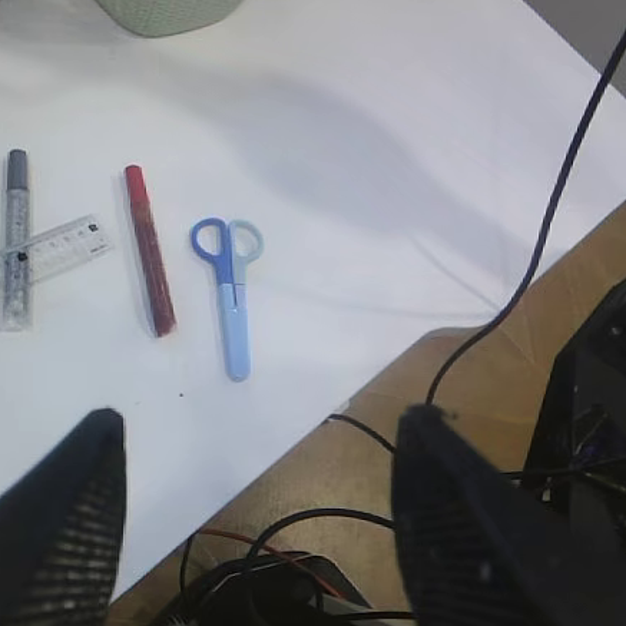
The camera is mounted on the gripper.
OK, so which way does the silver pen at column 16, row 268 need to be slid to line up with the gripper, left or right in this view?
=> Right.
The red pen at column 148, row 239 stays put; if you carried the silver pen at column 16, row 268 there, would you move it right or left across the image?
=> Right.
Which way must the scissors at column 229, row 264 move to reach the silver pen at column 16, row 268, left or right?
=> Left.
